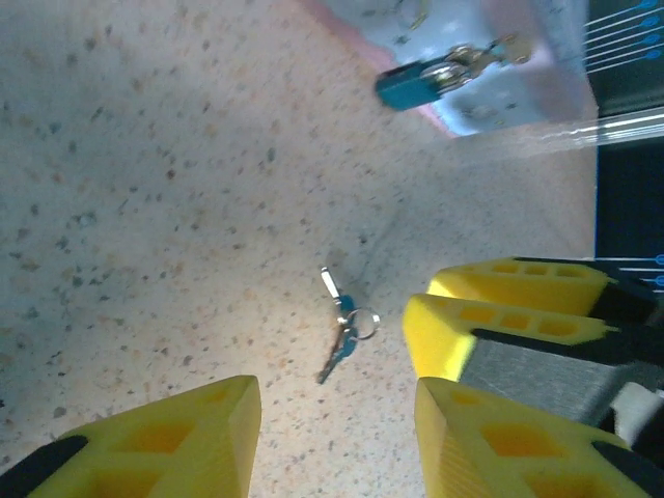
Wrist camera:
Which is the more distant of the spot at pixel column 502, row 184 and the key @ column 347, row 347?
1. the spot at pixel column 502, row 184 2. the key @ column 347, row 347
1
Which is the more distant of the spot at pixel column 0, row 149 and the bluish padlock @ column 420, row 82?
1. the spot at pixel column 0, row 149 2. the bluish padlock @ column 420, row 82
2
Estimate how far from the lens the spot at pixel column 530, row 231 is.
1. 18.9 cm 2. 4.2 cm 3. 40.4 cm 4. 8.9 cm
3
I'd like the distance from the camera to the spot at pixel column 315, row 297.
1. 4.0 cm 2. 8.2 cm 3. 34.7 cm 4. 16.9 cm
4
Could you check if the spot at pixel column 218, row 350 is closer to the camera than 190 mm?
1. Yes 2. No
1
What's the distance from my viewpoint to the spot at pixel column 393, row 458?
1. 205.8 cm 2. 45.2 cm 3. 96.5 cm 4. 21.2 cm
4
